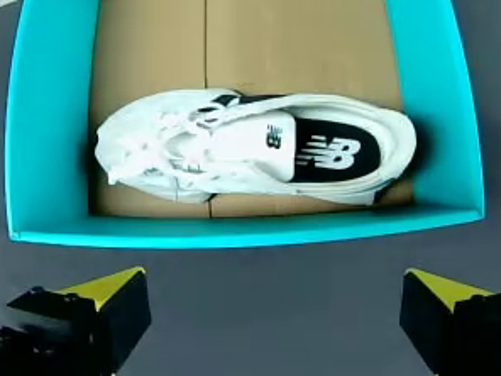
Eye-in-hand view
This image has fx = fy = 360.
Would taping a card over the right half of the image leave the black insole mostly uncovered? no
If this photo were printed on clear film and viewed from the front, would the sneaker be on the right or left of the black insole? left
